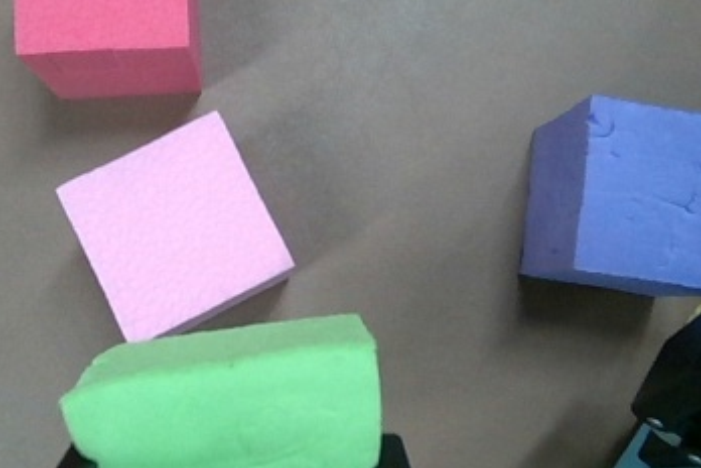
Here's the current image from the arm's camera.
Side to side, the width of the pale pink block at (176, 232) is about 2.3 in.
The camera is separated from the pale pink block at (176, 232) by 10.2 in.
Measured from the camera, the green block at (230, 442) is 5.4 in away.
